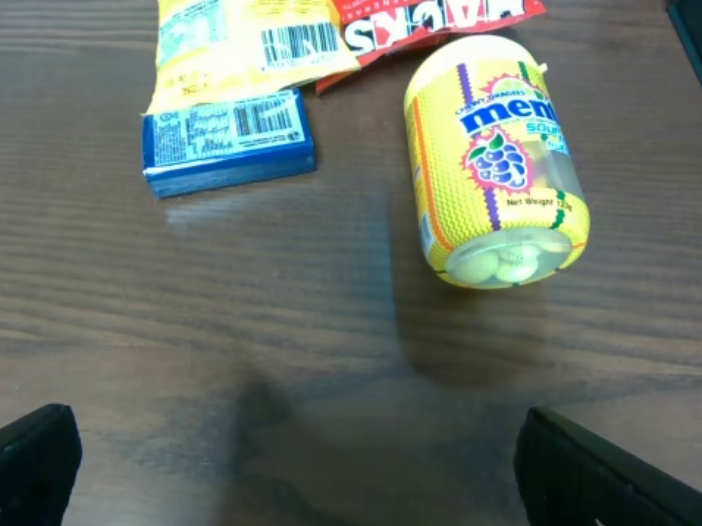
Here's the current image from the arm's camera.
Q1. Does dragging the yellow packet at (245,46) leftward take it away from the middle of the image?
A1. yes

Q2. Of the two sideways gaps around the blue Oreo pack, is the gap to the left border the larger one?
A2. no

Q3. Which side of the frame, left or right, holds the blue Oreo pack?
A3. left

